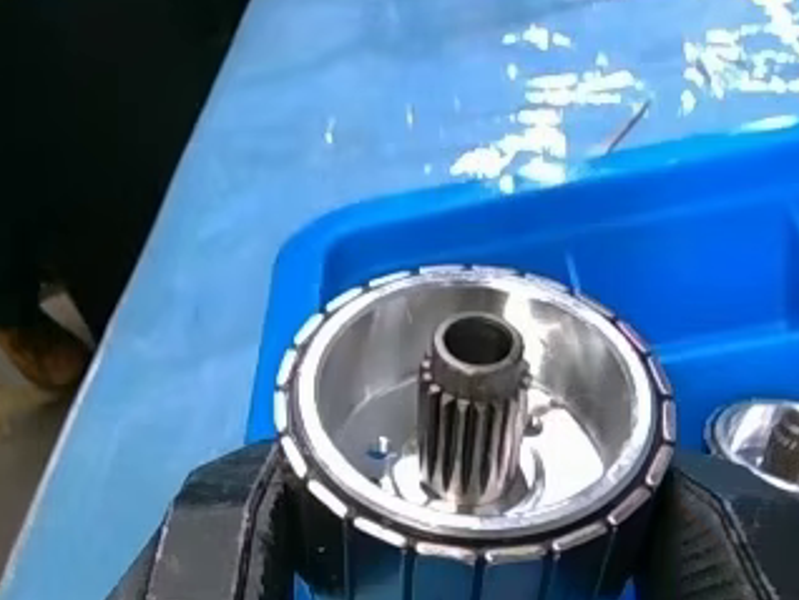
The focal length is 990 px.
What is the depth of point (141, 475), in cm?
27.8
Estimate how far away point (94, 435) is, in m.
0.30
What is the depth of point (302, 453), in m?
0.09
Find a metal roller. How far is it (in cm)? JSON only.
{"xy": [473, 423], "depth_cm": 8.3}
